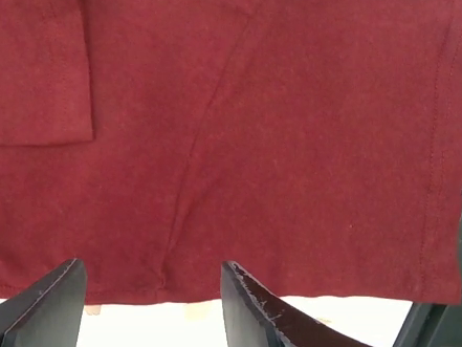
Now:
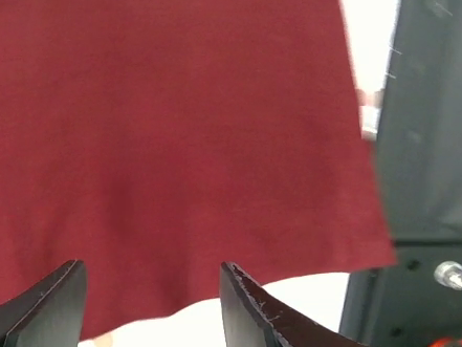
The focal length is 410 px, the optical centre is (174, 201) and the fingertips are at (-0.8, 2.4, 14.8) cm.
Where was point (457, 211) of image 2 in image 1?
out of view
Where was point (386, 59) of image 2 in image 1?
out of view
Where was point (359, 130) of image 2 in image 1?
[455, 190]
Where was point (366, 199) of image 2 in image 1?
[447, 245]
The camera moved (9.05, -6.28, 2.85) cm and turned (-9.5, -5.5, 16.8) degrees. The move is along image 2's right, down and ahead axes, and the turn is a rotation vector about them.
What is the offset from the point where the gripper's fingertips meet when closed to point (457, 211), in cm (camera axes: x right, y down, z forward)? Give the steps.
Match in image 1: out of view, so can't triangulate
Estimated depth: about 20.1 cm
Right of the camera: about 14.1 cm
Down from the camera: about 0.5 cm
Offset = (right, down, depth) - fingertips = (14.1, 0.5, 20.1) - (-0.8, 2.4, 14.8) = (14.9, -1.9, 5.3) cm
Between the fingers? no
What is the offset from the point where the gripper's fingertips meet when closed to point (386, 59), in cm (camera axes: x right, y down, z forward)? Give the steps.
Match in image 1: out of view, so can't triangulate
Estimated depth: about 18.0 cm
Right of the camera = (x - centre x) * depth / focal length = (386 - 174) * 18.0 / 410 = 9.3 cm
Down from the camera = (y - centre y) * depth / focal length = (59 - 201) * 18.0 / 410 = -6.2 cm
Offset = (right, down, depth) - fingertips = (9.3, -6.2, 18.0) - (-0.8, 2.4, 14.8) = (10.1, -8.6, 3.2) cm
Between the fingers? no
